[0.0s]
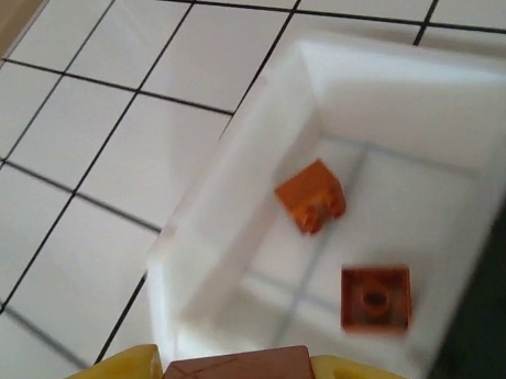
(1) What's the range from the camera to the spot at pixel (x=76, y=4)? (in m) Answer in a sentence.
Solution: It's about 0.458 metres away.
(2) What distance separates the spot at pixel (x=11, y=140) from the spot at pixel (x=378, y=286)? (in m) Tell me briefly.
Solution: Looks like 0.349 metres.
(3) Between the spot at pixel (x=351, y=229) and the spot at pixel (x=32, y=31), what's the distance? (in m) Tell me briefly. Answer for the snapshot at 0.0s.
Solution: Close to 0.412 metres.
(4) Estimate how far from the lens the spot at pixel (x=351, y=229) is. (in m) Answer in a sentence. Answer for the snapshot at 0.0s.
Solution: I'd say 0.252 metres.
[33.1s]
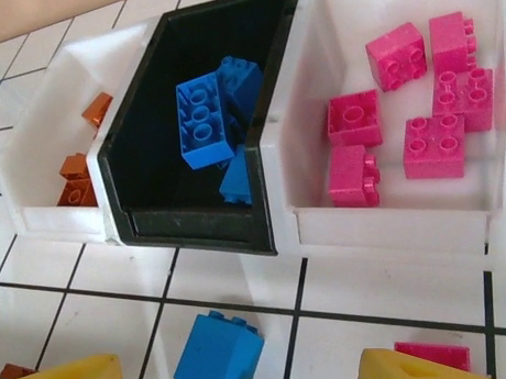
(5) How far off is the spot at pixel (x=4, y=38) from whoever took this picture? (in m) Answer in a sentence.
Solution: It's roughly 0.699 metres from the lens.
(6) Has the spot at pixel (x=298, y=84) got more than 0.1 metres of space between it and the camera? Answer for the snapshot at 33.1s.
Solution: Yes.
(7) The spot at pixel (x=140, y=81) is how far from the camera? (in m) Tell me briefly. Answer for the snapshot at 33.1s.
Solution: 0.313 metres, roughly.
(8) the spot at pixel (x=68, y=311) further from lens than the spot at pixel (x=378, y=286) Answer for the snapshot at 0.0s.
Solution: Yes.
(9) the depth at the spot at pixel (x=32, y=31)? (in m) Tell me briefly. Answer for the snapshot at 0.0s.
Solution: Close to 0.464 metres.
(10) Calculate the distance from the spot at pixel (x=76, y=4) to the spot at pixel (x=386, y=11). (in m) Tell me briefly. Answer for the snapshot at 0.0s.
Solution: Just about 0.321 metres.
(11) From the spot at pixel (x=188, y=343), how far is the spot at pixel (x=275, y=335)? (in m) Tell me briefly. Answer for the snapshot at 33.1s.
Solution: Best guess: 0.052 metres.
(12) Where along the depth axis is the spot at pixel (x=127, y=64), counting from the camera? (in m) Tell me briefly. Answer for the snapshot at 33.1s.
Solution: Depth: 0.396 metres.
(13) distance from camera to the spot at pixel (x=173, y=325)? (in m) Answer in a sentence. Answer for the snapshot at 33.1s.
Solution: I'd say 0.287 metres.
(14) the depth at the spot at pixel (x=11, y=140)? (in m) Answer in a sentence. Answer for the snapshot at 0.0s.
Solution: It's roughly 0.391 metres from the lens.
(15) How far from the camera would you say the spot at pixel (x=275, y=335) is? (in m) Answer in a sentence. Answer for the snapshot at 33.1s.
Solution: The spot at pixel (x=275, y=335) sits about 0.255 metres away.
